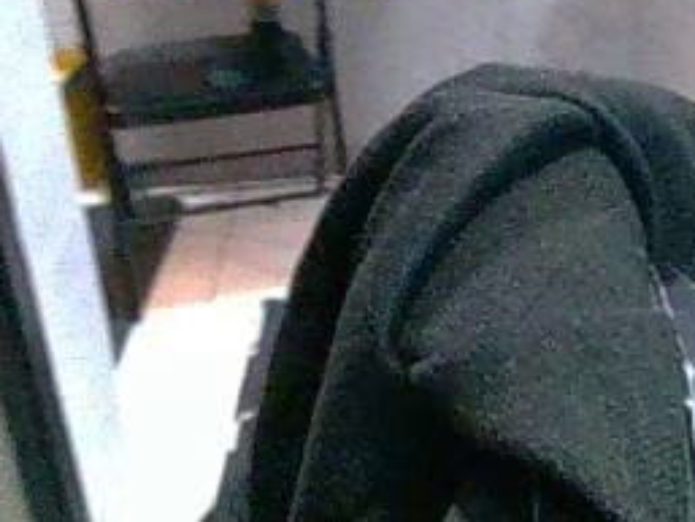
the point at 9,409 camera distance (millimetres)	1020
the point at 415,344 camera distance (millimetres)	89
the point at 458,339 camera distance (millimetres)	86
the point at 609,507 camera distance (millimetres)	71
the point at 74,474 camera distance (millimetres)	1097
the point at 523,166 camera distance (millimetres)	103
